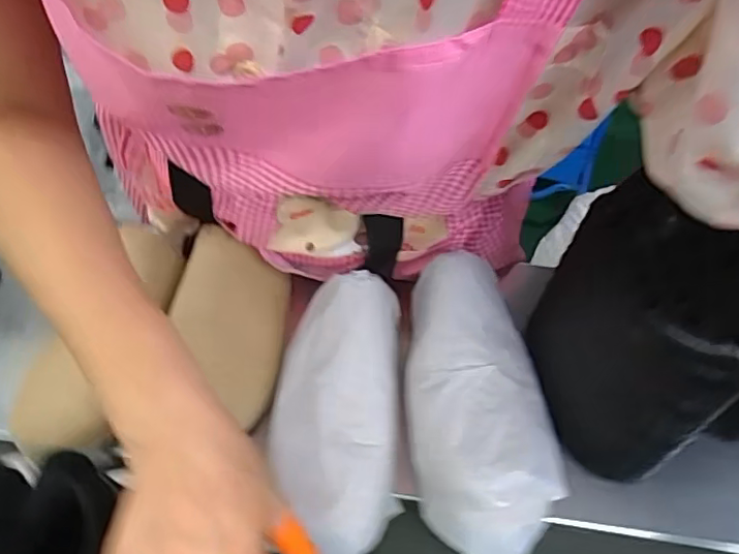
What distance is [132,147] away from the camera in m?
0.506

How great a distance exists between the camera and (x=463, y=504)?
0.392 m

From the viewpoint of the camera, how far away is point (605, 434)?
407mm

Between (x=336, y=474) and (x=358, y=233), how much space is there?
17.9 centimetres

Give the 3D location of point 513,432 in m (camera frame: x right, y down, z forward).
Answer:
(0.102, 0.111, 0.419)

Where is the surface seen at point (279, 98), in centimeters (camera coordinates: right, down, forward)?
(-3.5, -6.9, 23.0)

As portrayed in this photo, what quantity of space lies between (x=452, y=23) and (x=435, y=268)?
0.888 ft

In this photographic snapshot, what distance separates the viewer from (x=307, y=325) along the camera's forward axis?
49.0cm

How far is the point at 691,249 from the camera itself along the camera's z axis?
36.0 cm

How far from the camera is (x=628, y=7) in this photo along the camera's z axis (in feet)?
0.722

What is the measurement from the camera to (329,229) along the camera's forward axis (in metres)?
0.449

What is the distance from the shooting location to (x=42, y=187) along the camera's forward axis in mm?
314

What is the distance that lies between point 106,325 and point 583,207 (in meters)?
0.780

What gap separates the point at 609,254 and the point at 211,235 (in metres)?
0.312

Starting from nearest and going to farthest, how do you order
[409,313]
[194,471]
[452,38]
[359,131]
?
[452,38] < [359,131] < [194,471] < [409,313]

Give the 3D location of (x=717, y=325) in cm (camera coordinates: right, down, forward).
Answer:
(19.4, 2.7, 33.1)

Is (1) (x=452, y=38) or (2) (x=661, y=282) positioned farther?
(2) (x=661, y=282)

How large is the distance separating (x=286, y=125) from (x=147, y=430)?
171 mm

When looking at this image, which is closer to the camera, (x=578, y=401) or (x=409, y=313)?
(x=578, y=401)

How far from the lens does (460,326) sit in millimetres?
446

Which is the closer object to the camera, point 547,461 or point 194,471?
point 194,471

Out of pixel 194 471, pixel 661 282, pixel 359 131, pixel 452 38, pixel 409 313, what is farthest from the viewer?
pixel 409 313

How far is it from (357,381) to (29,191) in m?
0.244
